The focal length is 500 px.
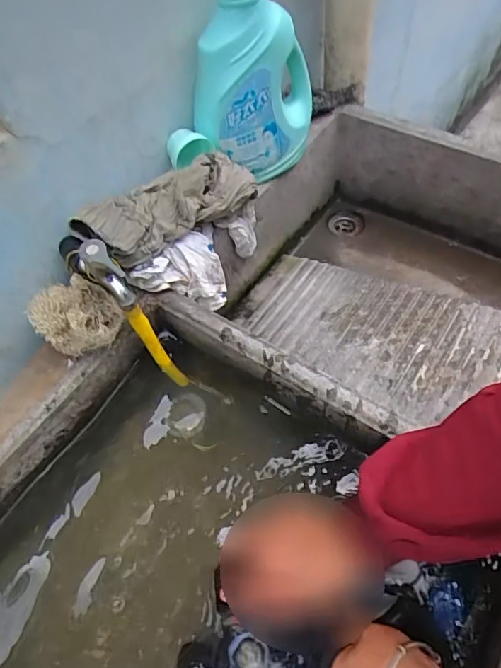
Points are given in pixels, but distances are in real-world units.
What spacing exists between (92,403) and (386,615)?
39.0 centimetres

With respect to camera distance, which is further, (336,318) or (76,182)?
(336,318)

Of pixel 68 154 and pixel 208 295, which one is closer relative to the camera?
pixel 68 154

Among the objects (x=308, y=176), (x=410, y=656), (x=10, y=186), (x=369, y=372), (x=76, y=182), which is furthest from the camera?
(x=308, y=176)

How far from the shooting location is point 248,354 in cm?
58.3

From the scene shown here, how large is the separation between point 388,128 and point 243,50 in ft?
1.089

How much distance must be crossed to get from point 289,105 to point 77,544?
0.637m

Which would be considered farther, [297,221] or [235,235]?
[297,221]

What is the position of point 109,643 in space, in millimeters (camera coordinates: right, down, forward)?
(-156, 342, 548)

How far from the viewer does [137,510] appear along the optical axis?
63.7cm

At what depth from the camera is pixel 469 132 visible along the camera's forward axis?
184.4 cm

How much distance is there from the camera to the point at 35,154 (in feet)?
1.715

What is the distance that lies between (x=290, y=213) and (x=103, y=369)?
1.345 ft

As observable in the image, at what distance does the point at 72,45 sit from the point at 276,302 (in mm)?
436

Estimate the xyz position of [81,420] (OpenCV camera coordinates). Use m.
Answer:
(-0.205, 0.105, 0.601)

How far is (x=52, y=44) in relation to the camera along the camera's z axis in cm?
46.8

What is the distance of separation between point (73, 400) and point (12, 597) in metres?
0.209

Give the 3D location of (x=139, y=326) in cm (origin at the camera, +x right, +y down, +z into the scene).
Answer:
(-13.4, -0.9, 59.8)

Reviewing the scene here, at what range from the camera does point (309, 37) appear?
0.798 m

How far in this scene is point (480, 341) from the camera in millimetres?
641

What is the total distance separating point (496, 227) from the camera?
81.9 centimetres

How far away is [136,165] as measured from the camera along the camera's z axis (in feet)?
2.107

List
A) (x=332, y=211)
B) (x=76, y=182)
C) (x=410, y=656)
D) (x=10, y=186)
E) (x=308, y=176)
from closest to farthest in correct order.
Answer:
1. (x=410, y=656)
2. (x=10, y=186)
3. (x=76, y=182)
4. (x=308, y=176)
5. (x=332, y=211)
